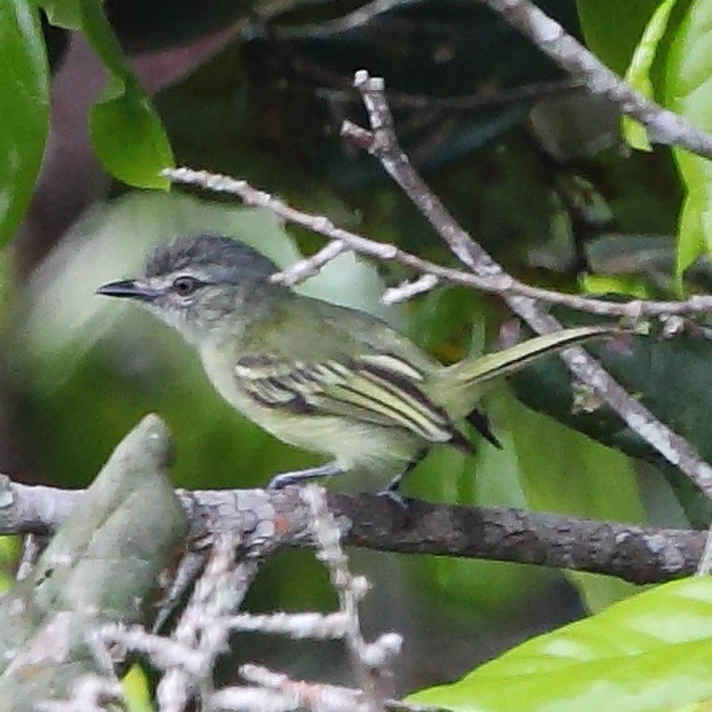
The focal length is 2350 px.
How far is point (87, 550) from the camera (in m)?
0.341
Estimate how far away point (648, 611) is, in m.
0.312
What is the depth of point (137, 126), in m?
0.404
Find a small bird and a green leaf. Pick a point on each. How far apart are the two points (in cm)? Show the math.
Small bird: at (317, 363), depth ≈ 49.1 cm
Green leaf: at (575, 485), depth ≈ 46.5 cm
Offset across the image ≈ 5.7 cm
Depth offset = 49.1 - 46.5 = 2.6 cm
Distance = √(offset across the image² + depth offset²) = √(5.7² + 2.6²) = 6.3 cm
